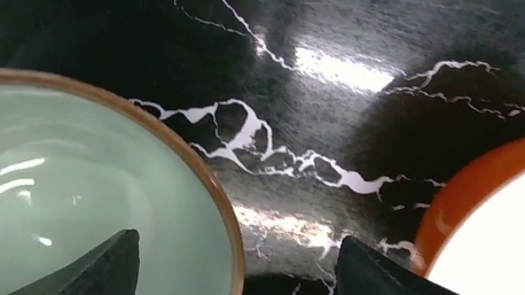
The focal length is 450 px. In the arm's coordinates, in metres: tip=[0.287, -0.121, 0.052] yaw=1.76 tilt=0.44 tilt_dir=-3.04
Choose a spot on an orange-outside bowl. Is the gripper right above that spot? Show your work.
Orange-outside bowl: pixel (523, 241)
Where the gripper would land: (234, 247)
Offset right in the image ≈ 0.131 m
Offset up in the image ≈ -0.026 m
Image right, in the arm's axes = (cos(yaw), sin(yaw)) = (cos(1.76), sin(1.76)) = (-0.188, 0.982)
Image up, in the arm's axes = (-sin(yaw), cos(yaw)) = (-0.982, -0.188)
Move = offset right × image right + offset up × image up = 0.131 × (-0.188, 0.982) + (-0.026) × (-0.982, -0.188) = (0.001, 0.134) m
Target = tip + move = (0.287, -0.121) + (0.001, 0.134) = (0.288, 0.013) m
Distance to move = √(0.001² + 0.134²) = 0.134 m
Lined up (within 0.02 m)? 0.134 ≥ 0.02, so no
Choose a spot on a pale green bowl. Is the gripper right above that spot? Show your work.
Pale green bowl: pixel (17, 218)
Where the gripper would land: (234, 247)
Offset right in the image ≈ -0.079 m
Offset up in the image ≈ 0.001 m
Image right, in the arm's axes = (cos(yaw), sin(yaw)) = (cos(1.76), sin(1.76)) = (-0.188, 0.982)
Image up, in the arm's axes = (-sin(yaw), cos(yaw)) = (-0.982, -0.188)
Move = offset right × image right + offset up × image up = -0.079 × (-0.188, 0.982) + 0.001 × (-0.982, -0.188) = (0.014, -0.078) m
Target = tip + move = (0.287, -0.121) + (0.014, -0.078) = (0.301, -0.199) m
Distance to move = √(0.014² + (-0.078)²) = 0.079 m
Lined up (within 0.02 m)? 0.079 ≥ 0.02, so no
